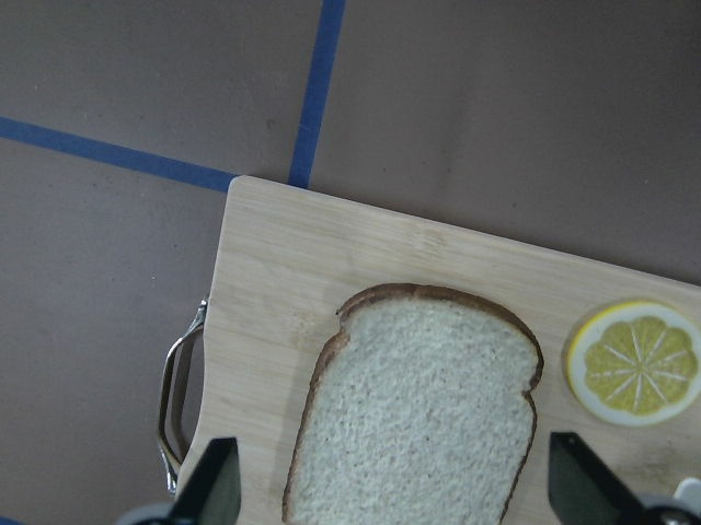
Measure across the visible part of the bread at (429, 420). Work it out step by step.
Physical size ≈ 10.2 cm
Opposite edges: (309, 392), (529, 444)
Apparent size = √((529 - 309)² + (444 - 392)²) = 226 px
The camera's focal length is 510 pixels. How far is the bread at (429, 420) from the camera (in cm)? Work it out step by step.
Depth = focal length · physical size / apparent size = 510 · 10.2 / 226 = 23.0 cm
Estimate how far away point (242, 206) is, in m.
0.232
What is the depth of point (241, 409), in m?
0.255
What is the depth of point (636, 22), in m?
0.208
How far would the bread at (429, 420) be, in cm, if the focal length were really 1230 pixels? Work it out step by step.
Depth = focal length · physical size / apparent size = 1230 · 10.2 / 226 = 55.5 cm
